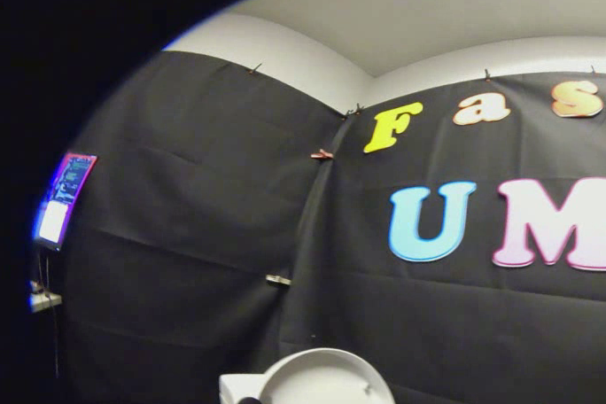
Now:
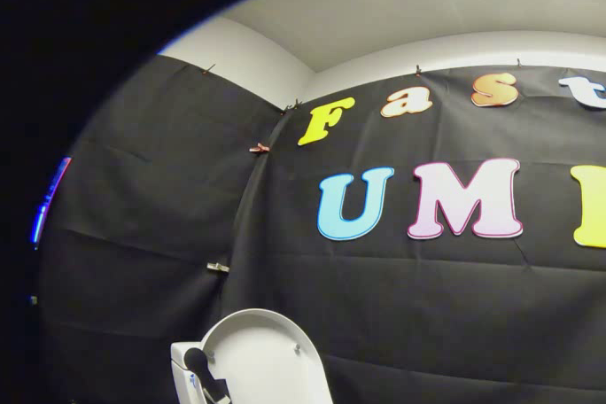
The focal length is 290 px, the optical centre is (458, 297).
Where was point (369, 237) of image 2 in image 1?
[448, 261]
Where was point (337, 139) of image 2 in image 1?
[408, 147]
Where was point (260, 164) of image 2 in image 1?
[323, 171]
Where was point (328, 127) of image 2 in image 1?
[396, 134]
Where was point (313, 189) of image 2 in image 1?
[383, 201]
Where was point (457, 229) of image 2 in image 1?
[550, 259]
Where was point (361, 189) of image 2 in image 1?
[439, 205]
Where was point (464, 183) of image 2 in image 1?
[557, 205]
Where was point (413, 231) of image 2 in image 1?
[499, 257]
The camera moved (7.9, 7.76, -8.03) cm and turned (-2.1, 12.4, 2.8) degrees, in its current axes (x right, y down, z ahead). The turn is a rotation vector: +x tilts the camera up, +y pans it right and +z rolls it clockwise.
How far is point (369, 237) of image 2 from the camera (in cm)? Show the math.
Match in image 1: (448, 261)
Lens distortion: too large to triangulate
Depth: about 93.6 cm
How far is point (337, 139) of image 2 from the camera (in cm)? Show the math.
Match in image 1: (408, 147)
Lens distortion: too large to triangulate
Depth: about 107.1 cm
